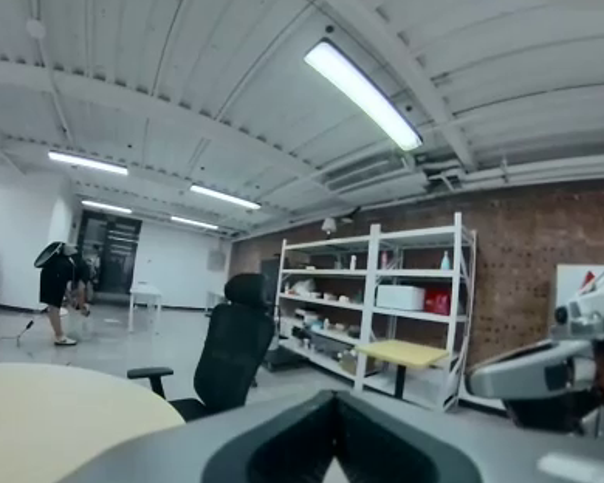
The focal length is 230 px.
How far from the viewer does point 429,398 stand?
5.563 feet

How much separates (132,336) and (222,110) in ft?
11.344

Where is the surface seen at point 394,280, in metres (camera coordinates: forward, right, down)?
(2.664, 1.118, 0.464)

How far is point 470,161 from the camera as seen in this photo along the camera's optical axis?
2.082 metres

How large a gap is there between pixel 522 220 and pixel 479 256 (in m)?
0.586

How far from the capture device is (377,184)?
9.014 feet

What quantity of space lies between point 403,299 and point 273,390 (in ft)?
5.362

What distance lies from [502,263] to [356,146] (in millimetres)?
2026

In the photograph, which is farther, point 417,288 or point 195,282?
point 195,282

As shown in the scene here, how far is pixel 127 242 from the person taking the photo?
5.173 m

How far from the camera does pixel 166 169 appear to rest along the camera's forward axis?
141.19 inches

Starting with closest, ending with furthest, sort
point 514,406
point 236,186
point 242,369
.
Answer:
point 514,406
point 242,369
point 236,186

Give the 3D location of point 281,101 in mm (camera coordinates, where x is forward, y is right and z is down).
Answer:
(2069, -207, -1309)

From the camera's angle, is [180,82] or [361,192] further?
[361,192]

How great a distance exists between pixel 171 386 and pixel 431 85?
3517 millimetres

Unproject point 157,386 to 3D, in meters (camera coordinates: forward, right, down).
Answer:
(0.942, -0.746, 0.695)

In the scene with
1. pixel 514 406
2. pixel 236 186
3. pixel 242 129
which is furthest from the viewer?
pixel 236 186

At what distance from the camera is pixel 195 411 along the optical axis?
941 millimetres

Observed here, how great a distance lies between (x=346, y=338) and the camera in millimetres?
2513

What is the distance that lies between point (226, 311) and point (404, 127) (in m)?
1.748

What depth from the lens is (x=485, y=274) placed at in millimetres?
1988

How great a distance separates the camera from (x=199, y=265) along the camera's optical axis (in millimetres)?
5791

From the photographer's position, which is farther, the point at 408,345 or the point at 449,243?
the point at 449,243
